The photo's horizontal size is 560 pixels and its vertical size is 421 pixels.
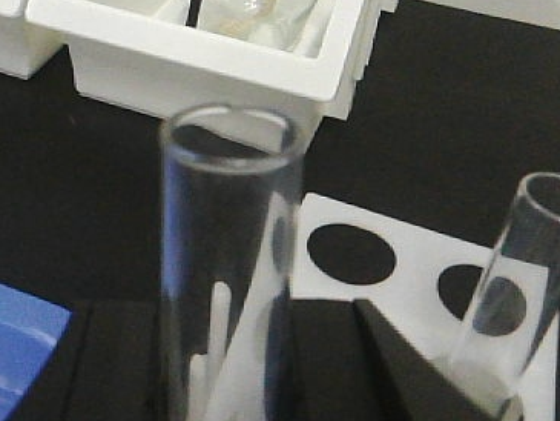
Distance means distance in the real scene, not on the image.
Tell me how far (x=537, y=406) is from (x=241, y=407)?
0.323ft

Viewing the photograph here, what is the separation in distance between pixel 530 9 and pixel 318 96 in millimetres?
262

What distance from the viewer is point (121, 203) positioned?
1.132 feet

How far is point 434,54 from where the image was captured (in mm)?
482

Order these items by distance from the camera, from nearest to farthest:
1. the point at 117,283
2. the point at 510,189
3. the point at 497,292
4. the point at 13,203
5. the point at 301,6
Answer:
the point at 497,292
the point at 117,283
the point at 13,203
the point at 510,189
the point at 301,6

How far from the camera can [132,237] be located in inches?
13.01

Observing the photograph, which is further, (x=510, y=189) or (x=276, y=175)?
(x=510, y=189)

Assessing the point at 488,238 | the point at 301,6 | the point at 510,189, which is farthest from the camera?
the point at 301,6

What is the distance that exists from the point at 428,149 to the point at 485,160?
0.096 feet

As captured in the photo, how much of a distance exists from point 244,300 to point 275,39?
360mm

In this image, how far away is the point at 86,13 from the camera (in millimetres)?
347

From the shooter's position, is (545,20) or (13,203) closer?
(13,203)

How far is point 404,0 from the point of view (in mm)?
534

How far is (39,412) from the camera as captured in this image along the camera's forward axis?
88 millimetres

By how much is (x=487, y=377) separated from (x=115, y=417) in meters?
0.11

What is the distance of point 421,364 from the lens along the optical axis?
0.327 ft

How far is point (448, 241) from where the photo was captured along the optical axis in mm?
212

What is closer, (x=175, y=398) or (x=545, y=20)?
(x=175, y=398)

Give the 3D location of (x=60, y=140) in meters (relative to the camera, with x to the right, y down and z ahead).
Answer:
(-0.111, -0.035, 0.374)

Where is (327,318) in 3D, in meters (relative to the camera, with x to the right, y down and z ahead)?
(0.007, 0.016, 0.116)

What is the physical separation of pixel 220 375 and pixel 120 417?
0.02 m

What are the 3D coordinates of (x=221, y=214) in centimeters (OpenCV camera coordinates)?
(-0.7, 0.0, 8.6)

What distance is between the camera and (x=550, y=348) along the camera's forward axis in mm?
205
